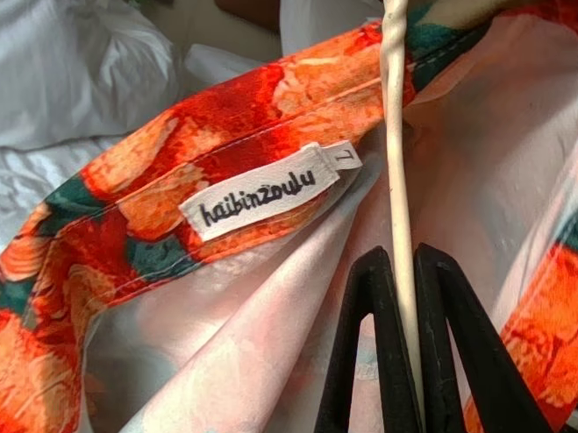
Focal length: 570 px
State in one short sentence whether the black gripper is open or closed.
The gripper is closed, with its jaws around a thin cream-coloured strip.
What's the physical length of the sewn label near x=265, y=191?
5.5 cm
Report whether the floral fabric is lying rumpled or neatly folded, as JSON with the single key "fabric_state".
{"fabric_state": "rumpled"}
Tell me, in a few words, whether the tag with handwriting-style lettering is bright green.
No, it isn't.
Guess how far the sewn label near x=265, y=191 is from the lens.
16.7 cm
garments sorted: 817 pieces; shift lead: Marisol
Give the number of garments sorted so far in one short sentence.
So far, 817 pieces have been sorted.
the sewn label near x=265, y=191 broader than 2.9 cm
no
